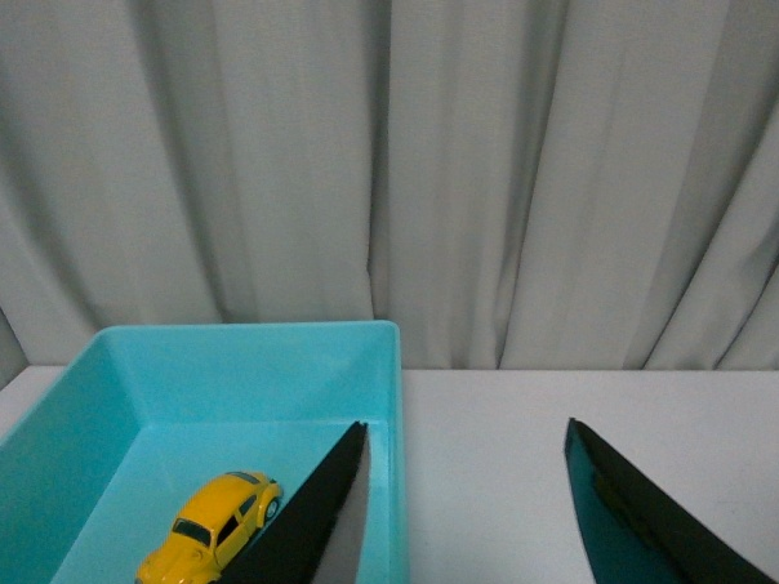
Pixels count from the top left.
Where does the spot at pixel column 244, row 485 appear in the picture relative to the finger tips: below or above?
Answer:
below
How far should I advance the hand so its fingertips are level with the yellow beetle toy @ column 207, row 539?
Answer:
13.0 cm
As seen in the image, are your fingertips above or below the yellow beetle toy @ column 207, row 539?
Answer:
above
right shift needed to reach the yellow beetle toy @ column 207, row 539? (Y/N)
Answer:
N
